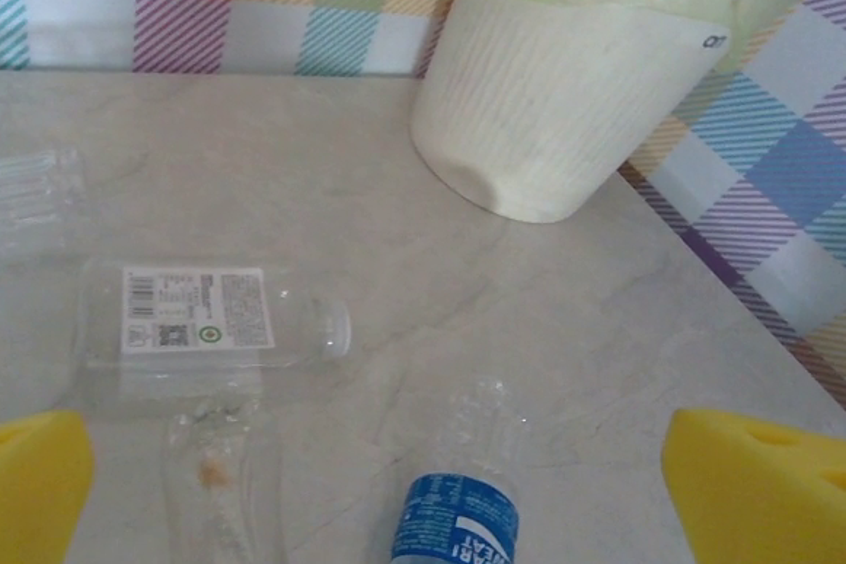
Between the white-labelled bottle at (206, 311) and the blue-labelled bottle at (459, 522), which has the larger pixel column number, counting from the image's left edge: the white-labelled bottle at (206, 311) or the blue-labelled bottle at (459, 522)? the blue-labelled bottle
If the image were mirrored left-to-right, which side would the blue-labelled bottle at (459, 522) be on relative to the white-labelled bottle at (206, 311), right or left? left
